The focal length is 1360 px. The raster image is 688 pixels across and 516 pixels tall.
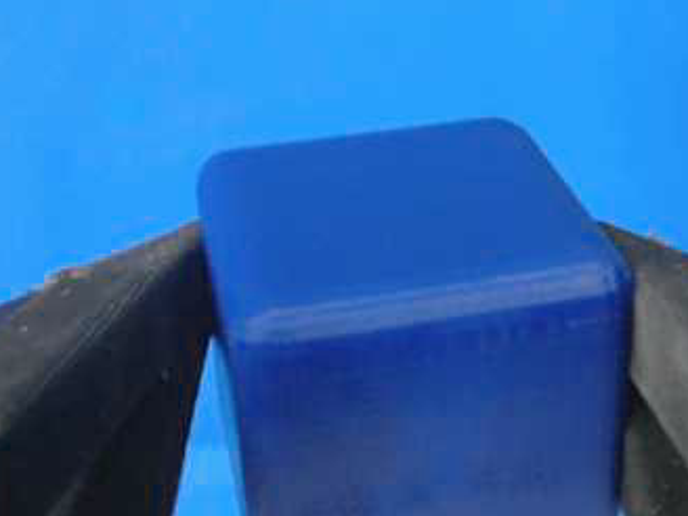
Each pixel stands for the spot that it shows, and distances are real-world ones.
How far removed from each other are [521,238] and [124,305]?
0.134 feet

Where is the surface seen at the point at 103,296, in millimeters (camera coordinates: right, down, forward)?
(-22, 3, 125)

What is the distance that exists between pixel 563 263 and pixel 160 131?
0.891ft

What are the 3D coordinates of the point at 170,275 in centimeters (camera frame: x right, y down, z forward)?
(-1.7, 0.2, 13.6)

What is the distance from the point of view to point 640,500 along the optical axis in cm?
14.0

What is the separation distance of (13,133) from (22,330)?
0.930 ft

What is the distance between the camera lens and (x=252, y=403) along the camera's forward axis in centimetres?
13.2

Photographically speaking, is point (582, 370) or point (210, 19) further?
point (210, 19)

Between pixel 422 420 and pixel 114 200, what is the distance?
0.262 metres

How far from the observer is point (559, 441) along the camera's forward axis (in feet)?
0.465

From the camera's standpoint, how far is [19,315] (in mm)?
118

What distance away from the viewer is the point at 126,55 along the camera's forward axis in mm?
396

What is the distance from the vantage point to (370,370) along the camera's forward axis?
13.2 centimetres

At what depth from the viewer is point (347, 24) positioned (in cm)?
40.8

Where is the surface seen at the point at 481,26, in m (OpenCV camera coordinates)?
(0.042, -0.071, 0.414)

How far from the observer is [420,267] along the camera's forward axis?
5.25 inches

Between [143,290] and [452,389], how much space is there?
0.032m

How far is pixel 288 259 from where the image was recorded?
13.6 centimetres

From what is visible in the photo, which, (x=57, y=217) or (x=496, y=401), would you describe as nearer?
(x=496, y=401)
